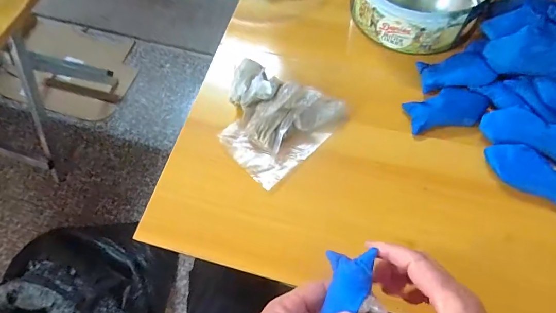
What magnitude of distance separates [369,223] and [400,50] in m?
0.246

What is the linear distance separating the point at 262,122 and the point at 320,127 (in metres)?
0.074

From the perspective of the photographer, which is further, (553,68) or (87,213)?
(87,213)

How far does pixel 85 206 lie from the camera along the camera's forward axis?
0.972 m

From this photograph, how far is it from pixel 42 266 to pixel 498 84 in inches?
31.87

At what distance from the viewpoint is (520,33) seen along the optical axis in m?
0.435

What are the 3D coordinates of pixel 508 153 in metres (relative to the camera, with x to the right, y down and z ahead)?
(0.268, -0.003, 0.404)

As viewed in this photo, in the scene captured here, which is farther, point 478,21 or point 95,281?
point 95,281

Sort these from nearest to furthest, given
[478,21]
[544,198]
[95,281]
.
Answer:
[544,198] → [478,21] → [95,281]

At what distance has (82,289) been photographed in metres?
0.647

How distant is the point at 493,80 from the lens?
0.443m

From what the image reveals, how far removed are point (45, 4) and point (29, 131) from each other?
55.9cm

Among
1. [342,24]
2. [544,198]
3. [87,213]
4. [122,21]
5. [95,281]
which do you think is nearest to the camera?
[544,198]

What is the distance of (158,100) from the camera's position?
1110 millimetres

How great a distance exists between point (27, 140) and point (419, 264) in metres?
1.184

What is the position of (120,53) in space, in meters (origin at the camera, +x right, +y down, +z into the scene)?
(-0.539, -0.352, 1.187)

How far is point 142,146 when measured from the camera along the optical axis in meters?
1.040

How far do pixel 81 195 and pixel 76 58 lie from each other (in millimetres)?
487

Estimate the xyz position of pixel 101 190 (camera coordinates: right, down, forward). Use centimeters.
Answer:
(-50.5, 9.8, 98.9)

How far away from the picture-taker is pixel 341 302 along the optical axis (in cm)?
27.1

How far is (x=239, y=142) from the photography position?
0.441m

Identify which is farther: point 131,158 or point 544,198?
point 131,158

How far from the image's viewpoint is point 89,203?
0.974 meters
